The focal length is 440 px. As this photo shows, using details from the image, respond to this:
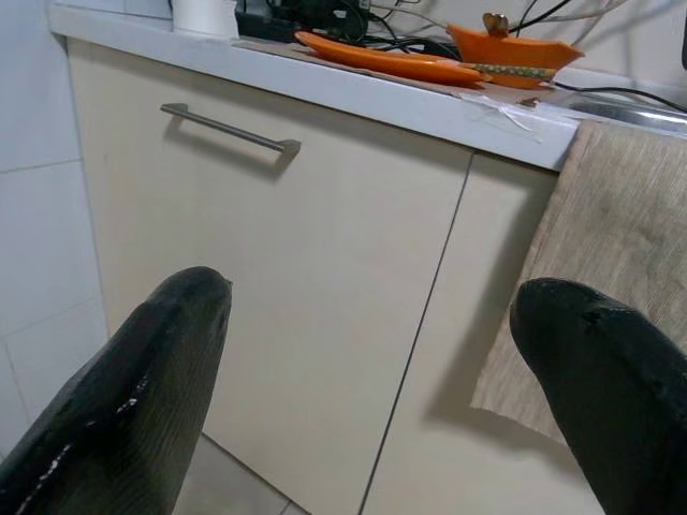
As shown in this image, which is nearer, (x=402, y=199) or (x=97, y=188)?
(x=402, y=199)

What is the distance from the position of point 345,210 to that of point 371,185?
4.6 cm

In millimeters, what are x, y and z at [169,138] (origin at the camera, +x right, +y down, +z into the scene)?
(-237, -153, 579)

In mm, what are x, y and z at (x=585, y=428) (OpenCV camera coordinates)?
(43, 32, 77)

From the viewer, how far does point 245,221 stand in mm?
557

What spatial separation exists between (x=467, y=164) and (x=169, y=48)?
377 millimetres

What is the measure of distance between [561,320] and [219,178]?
52.4 centimetres

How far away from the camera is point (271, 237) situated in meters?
0.543

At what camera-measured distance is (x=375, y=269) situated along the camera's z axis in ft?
1.557

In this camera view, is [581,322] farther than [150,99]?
No

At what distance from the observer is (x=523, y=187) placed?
0.362m

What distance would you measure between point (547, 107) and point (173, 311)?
407 mm

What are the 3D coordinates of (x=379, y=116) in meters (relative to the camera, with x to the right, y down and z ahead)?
(0.032, -0.125, 0.397)

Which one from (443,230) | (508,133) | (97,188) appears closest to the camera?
(508,133)

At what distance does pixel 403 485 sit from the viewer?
58.0 centimetres

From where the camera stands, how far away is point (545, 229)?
34.7cm

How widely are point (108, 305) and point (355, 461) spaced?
0.574m

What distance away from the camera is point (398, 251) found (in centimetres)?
45.1

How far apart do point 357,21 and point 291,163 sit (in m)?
0.521

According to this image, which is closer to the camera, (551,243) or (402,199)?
(551,243)

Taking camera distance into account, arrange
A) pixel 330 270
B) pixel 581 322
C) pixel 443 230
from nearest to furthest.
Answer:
pixel 581 322 < pixel 443 230 < pixel 330 270

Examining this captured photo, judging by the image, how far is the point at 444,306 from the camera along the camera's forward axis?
0.445 m

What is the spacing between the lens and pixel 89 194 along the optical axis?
0.739 meters
